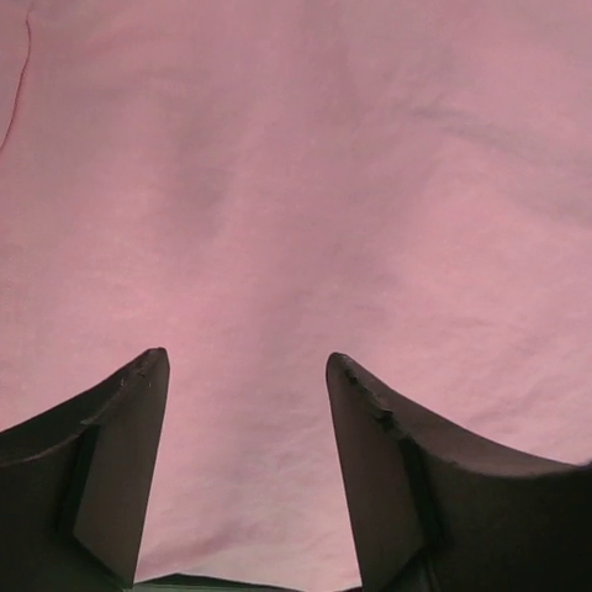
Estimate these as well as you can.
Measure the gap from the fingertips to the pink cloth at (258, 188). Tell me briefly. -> Measured from the fingertips, the pink cloth at (258, 188) is 12.7cm away.
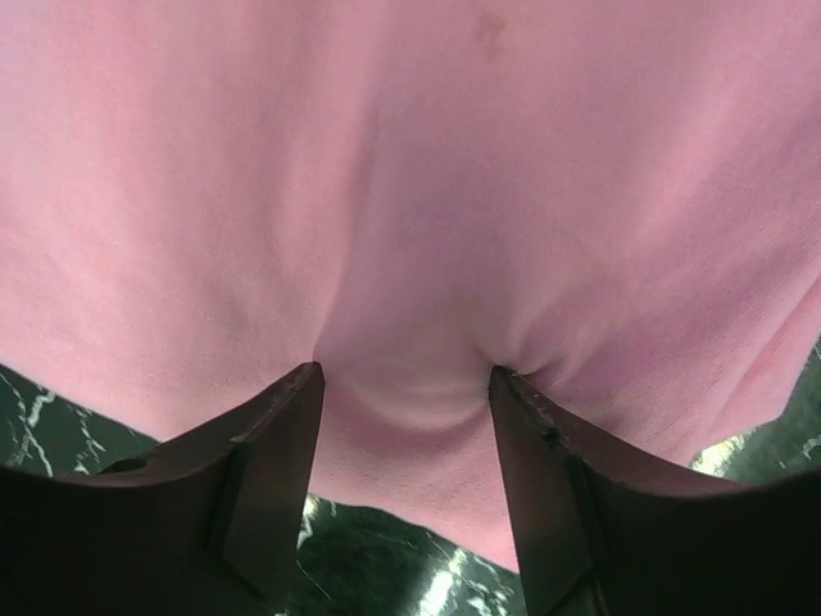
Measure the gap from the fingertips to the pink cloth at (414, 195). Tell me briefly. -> Measured from the fingertips, the pink cloth at (414, 195) is 5.3cm away.
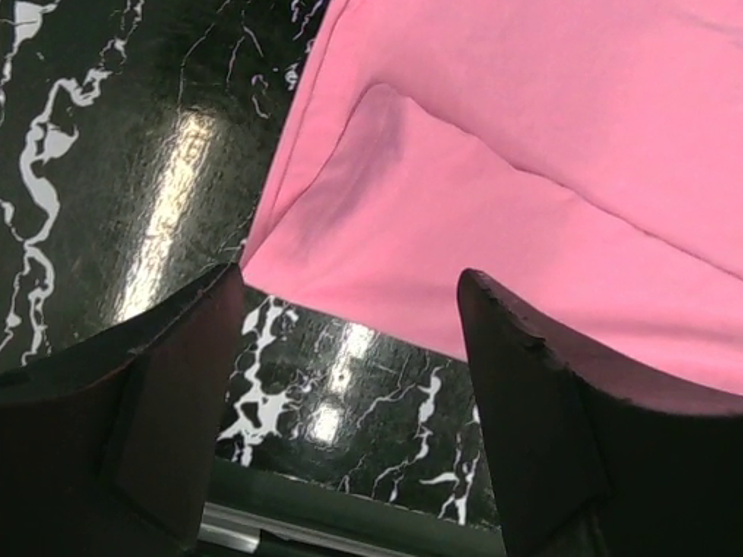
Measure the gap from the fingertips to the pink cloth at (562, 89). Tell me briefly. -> Measured from the fingertips, the pink cloth at (562, 89) is 22.0cm away.
